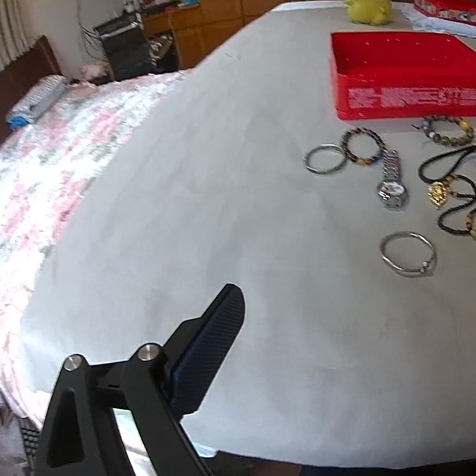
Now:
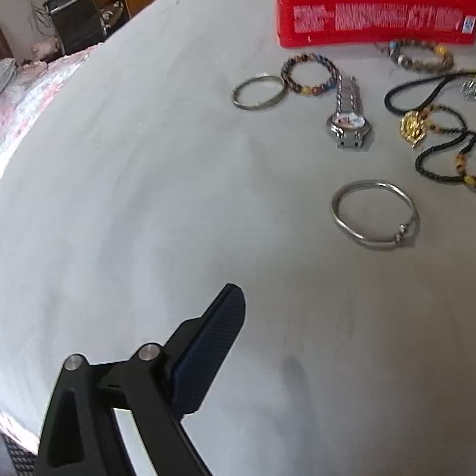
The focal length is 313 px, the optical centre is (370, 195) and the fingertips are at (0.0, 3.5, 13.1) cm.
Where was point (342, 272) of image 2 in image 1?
[384, 291]
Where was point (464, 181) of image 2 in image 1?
[470, 234]
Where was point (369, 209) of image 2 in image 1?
[404, 250]
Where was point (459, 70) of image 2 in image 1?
out of view
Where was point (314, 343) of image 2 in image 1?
[363, 336]
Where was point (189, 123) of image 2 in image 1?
[270, 182]
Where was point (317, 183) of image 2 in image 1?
[370, 232]
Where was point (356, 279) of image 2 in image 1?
[394, 294]
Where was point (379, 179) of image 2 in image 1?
[412, 231]
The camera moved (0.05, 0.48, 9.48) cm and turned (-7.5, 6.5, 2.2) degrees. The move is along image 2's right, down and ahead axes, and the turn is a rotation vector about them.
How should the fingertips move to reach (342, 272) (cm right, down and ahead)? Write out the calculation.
Same point in image 1: (384, 291)
Lens distortion: too large to triangulate
Estimated depth ~ 15.4 cm
Right of the camera = (x - centre x) * depth / focal length = (342 - 370) * 15.4 / 313 = -1.4 cm
Down from the camera = (y - centre y) * depth / focal length = (272 - 195) * 15.4 / 313 = 3.8 cm
From the fingertips = (right, down, depth) - fingertips = (-1.4, 3.8, 15.4) - (0.0, 3.5, 13.1) = (-1.4, 0.3, 2.3) cm
Would closing now pinch that exact spot? no
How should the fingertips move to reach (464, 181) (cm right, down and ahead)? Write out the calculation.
Same point in image 1: (470, 234)
Lens distortion: too large to triangulate
Estimated depth ~ 19.9 cm
Right of the camera = (x - centre x) * depth / focal length = (464 - 370) * 19.9 / 313 = 6.0 cm
Down from the camera = (y - centre y) * depth / focal length = (181 - 195) * 19.9 / 313 = -0.9 cm
From the fingertips = (right, down, depth) - fingertips = (6.0, -0.9, 19.9) - (0.0, 3.5, 13.1) = (6.0, -4.4, 6.8) cm
Would closing now pinch that exact spot? no
